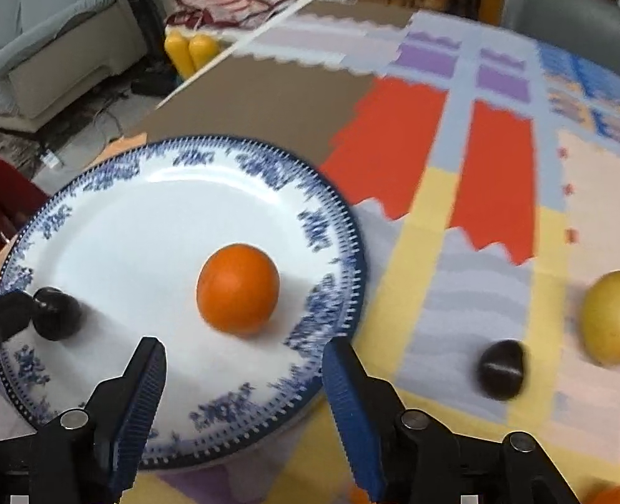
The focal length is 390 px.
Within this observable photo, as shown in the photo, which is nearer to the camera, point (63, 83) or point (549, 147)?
point (549, 147)

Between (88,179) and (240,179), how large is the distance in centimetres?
11.0

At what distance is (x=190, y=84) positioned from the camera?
0.34 meters

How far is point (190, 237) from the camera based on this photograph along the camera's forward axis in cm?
21.3

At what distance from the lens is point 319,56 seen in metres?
0.36

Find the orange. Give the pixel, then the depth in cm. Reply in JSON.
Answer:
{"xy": [238, 290], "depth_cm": 15.4}

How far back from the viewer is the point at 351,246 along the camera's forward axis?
197 millimetres

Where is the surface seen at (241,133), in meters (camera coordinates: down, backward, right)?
(-0.090, -0.281, -0.051)

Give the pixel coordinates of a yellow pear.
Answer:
(616, 319)

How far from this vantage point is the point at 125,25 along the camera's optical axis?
1.54 m

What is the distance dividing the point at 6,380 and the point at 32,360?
19 millimetres

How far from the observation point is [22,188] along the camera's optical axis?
0.34 meters

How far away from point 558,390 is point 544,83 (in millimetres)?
347

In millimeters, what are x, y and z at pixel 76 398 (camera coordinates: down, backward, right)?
(70, -146, -106)

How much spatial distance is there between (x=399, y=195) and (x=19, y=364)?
0.791 ft

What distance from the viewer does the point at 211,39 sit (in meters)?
0.99

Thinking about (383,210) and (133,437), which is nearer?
(133,437)

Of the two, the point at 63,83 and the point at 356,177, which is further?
the point at 63,83

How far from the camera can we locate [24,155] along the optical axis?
58.45 inches
